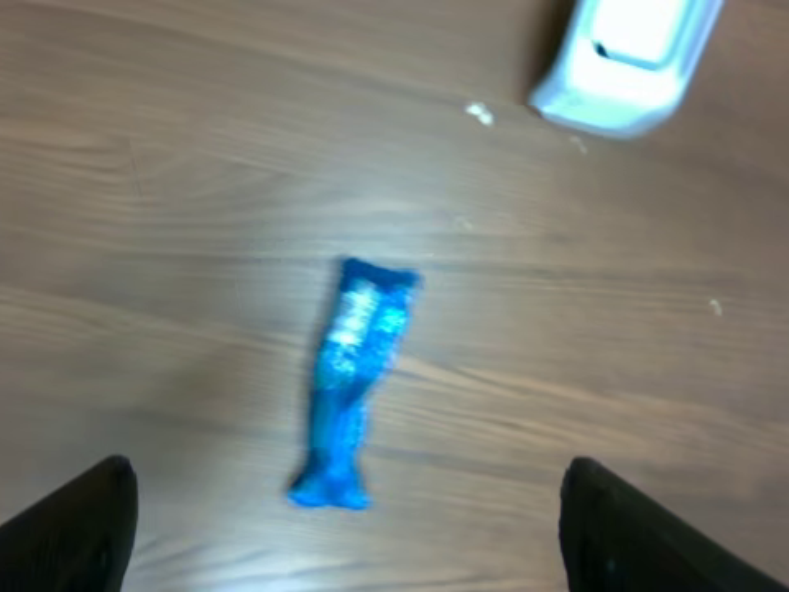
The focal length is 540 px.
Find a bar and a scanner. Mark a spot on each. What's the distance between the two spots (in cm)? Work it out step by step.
Bar: pixel (355, 379), depth ~ 38.5 cm
Scanner: pixel (628, 58), depth ~ 38.0 cm
Offset across the image ~ 30.2 cm
Depth offset = 38.5 - 38.0 = 0.5 cm
Distance = sqrt(offset across the image**2 + depth offset**2) = sqrt(30.2**2 + 0.5**2) = 30.2 cm
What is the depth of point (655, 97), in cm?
39.2
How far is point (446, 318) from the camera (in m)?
0.428
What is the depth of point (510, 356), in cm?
43.6
